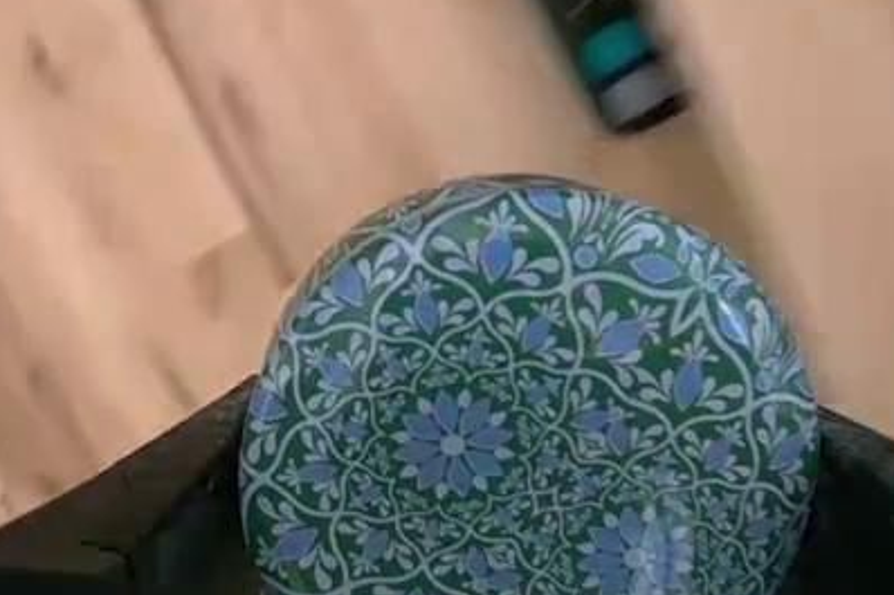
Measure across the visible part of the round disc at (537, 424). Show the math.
True span ≈ 6.3 cm
Edges: (245, 424), (816, 424)
Apparent span = 816 - 245 = 571 px
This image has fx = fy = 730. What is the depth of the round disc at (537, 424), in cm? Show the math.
Distance from the camera = focal length * true span / apparent span = 730 * 6.3 / 571 = 8.1 cm
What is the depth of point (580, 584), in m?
0.09
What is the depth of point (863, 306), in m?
0.19
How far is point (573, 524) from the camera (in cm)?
8.4
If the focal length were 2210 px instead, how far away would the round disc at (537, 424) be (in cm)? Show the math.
Distance from the camera = focal length * true span / apparent span = 2210 * 6.3 / 571 = 24.4 cm
